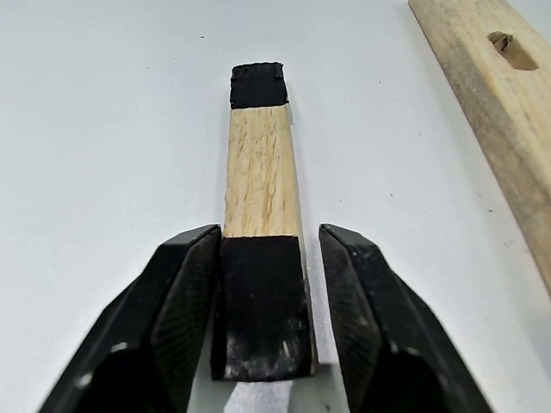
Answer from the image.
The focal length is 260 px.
From where the camera sits, does the loose crossbar near [258, 171] lie nearer than the point at [94, 167]? Yes
Tell me the distance between the camera and the point at [363, 132]. In centimeters, please. 13.1
Taking 9 cm as the threshold, is the point at [410, 153] beyond it from the camera? Yes
The point at [417, 149] — depth (centimeters)? 12.5
